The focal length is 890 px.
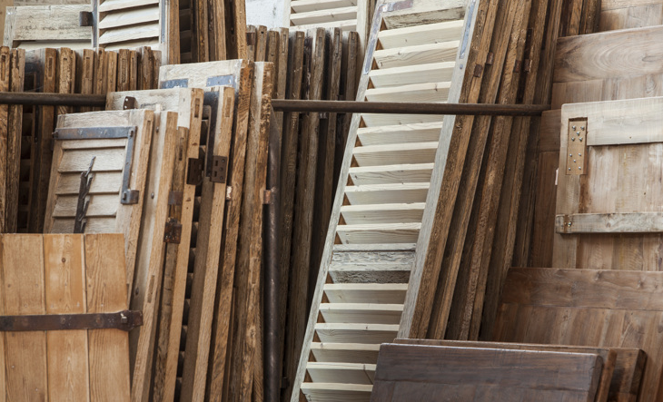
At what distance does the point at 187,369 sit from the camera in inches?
166

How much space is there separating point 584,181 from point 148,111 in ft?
8.33

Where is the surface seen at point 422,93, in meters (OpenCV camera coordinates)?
(0.61, -0.72, 6.00)

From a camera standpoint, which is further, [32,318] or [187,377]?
[187,377]

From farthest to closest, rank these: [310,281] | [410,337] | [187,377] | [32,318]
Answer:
[310,281] > [410,337] > [187,377] > [32,318]

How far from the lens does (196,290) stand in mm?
4242

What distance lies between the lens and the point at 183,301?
4243 millimetres

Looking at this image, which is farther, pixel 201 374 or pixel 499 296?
pixel 499 296

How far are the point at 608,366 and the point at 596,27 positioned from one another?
2596 mm

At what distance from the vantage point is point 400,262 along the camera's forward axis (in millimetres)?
5730

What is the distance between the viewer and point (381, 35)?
20.9 ft

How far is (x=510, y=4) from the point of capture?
5.53m

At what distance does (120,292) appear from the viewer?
377cm

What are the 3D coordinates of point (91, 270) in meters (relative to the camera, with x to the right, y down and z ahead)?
(-0.99, 0.29, 3.70)

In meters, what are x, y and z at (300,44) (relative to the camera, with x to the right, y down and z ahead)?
(-0.26, -1.28, 7.32)

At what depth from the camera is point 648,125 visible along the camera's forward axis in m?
4.85

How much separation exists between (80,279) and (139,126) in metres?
0.81

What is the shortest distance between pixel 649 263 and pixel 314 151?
123 inches

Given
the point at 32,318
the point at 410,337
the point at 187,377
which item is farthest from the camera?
the point at 410,337

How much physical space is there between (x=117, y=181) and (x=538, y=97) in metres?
2.82

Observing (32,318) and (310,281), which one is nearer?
(32,318)

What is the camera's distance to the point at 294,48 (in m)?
7.36

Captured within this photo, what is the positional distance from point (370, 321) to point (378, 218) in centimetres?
69
